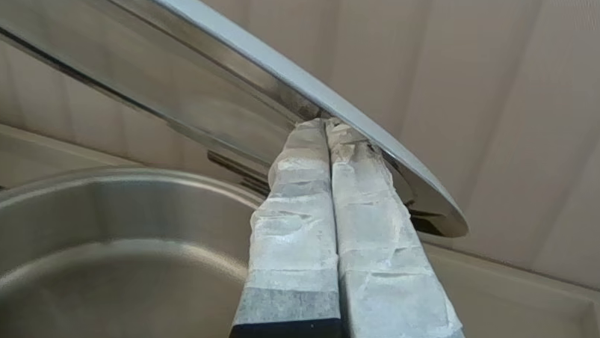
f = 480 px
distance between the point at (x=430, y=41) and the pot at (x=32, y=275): 37.2 centimeters
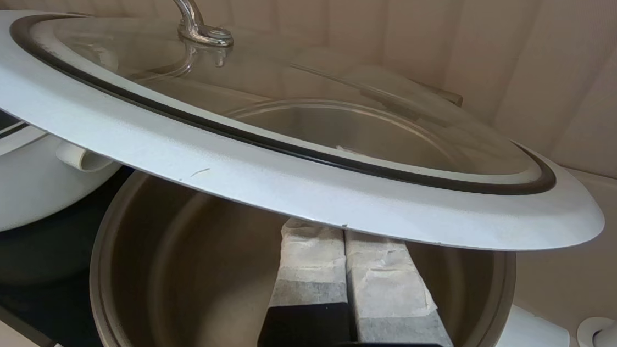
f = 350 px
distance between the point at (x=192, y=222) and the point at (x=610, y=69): 45.8 centimeters
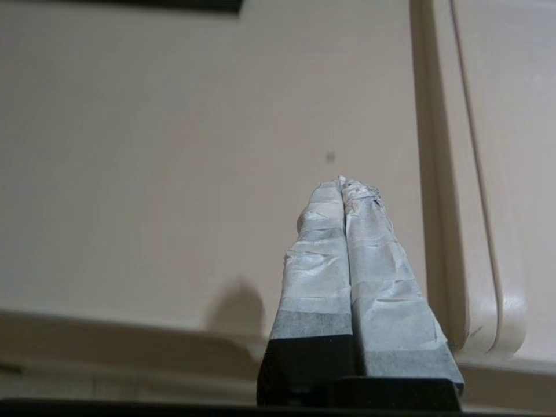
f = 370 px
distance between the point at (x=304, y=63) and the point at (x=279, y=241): 15.5 centimeters
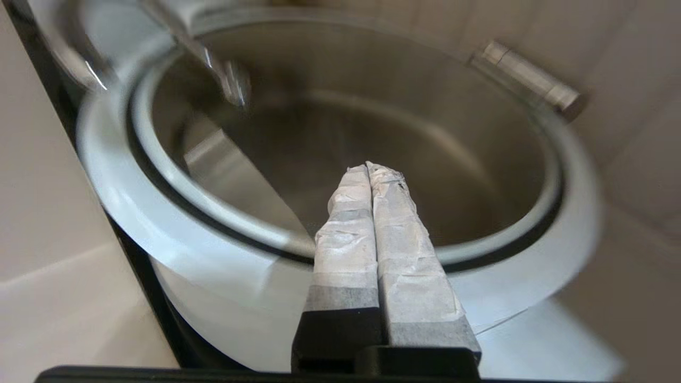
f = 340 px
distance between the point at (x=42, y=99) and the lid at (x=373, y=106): 36.4 centimeters
